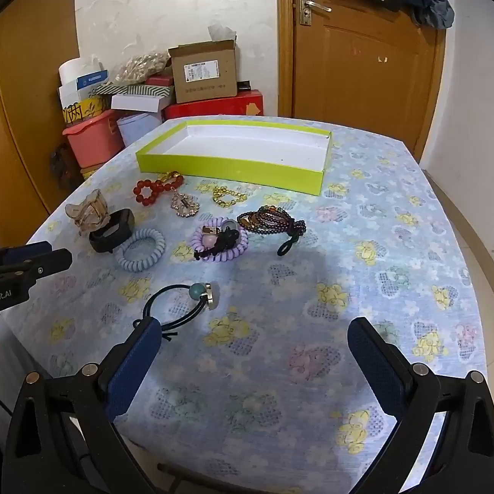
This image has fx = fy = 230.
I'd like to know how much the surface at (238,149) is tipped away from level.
0 degrees
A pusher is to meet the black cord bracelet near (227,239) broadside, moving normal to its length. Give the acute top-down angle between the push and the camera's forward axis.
43 degrees
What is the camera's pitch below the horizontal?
48 degrees
